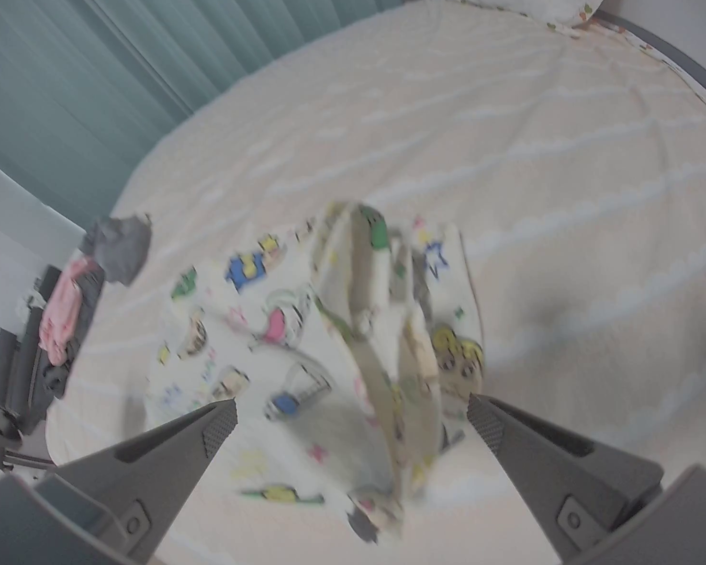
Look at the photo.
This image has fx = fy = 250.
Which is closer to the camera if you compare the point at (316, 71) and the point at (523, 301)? Looks like the point at (523, 301).
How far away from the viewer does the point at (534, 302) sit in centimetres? It's roughly 14.4 cm from the lens.
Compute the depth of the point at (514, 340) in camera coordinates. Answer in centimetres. It's roughly 14.0 cm from the lens.
